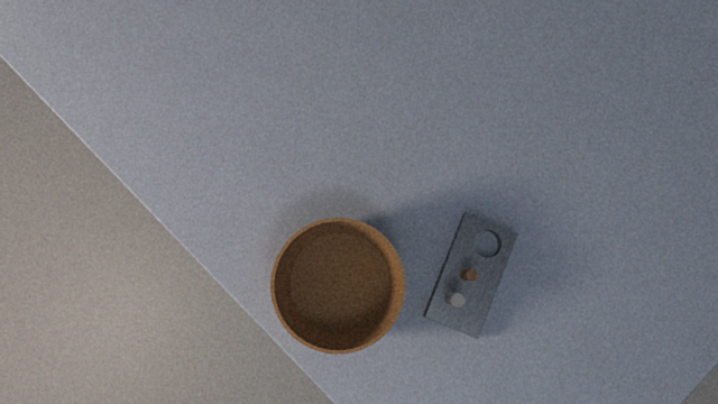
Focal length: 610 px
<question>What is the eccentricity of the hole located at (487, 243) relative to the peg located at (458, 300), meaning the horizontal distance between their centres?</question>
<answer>70 mm</answer>
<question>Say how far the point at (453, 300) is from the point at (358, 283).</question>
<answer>111 mm</answer>
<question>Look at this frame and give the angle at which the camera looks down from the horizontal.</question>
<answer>84°</answer>
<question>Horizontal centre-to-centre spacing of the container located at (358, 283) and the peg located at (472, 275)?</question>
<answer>133 mm</answer>
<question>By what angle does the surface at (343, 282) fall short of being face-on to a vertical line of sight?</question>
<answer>0°</answer>
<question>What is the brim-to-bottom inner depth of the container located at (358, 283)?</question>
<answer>78 mm</answer>
